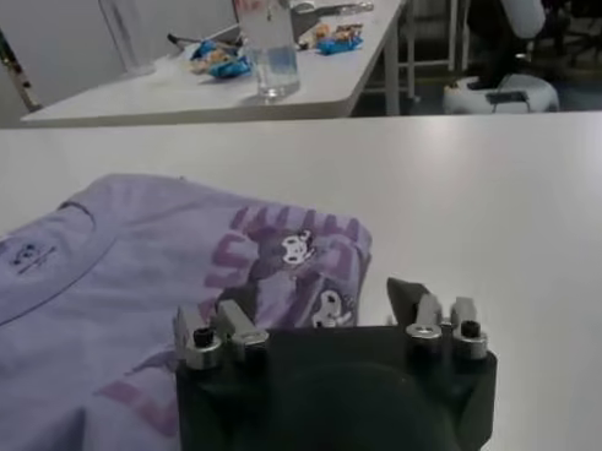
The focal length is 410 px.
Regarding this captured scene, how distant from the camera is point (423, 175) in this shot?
356 millimetres

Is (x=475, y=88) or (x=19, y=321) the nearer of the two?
(x=19, y=321)

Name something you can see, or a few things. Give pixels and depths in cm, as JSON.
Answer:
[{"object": "lavender T-shirt", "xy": [113, 282], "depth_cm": 28.7}]

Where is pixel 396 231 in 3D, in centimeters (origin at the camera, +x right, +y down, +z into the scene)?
(7.1, 0.4, 29.7)

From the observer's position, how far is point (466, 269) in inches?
9.89

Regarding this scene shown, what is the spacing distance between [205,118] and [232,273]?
412 millimetres

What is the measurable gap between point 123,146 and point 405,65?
3250 millimetres

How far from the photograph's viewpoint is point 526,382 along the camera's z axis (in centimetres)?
18.2

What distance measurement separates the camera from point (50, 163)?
53.7cm

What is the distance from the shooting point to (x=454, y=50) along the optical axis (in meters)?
3.266

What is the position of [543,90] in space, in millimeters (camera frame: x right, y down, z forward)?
(1188, -663, 1884)

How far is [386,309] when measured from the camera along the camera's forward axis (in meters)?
0.256

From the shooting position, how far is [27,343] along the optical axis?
0.242 m

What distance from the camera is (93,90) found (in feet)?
2.919

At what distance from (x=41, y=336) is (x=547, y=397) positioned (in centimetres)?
26.8

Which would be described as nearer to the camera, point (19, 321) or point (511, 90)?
point (19, 321)

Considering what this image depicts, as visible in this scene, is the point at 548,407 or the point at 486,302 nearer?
the point at 548,407

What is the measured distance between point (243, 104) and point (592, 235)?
1.624 ft
